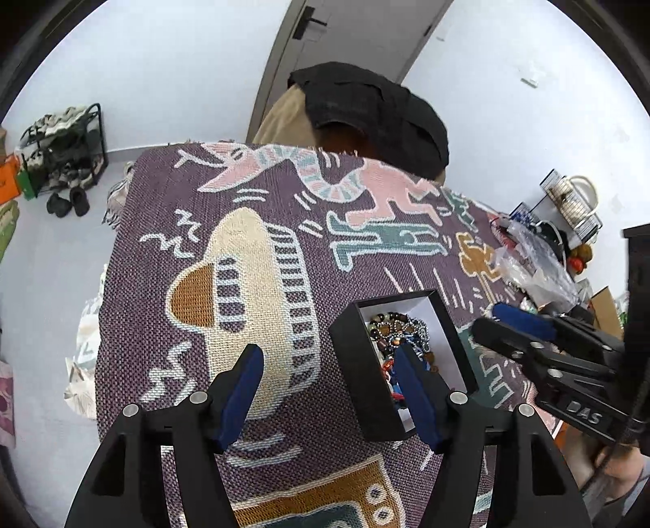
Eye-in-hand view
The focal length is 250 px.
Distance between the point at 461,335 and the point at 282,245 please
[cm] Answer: 26.3 cm.
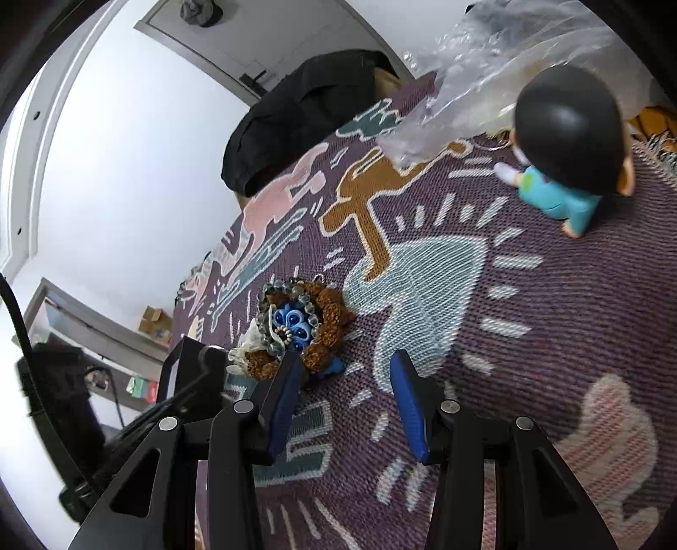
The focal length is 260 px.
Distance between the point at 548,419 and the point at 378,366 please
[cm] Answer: 10.4 cm.
